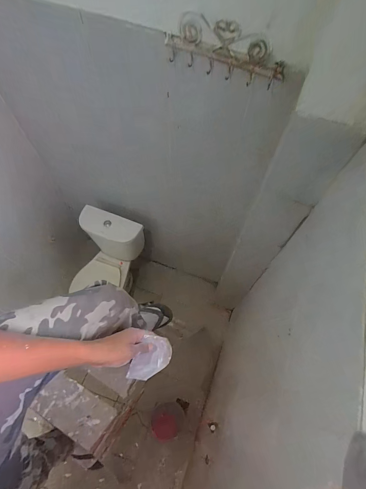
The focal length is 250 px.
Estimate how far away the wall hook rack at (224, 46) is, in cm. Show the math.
Endpoints: (165, 33), (285, 69)
Physical span ≈ 37.2 cm
Apparent span = √((285 − 165)² + (69 − 33)²) = 125 px
Depth = focal length × physical span / apparent span = 250 × 37.2 / 125 = 74.4 cm
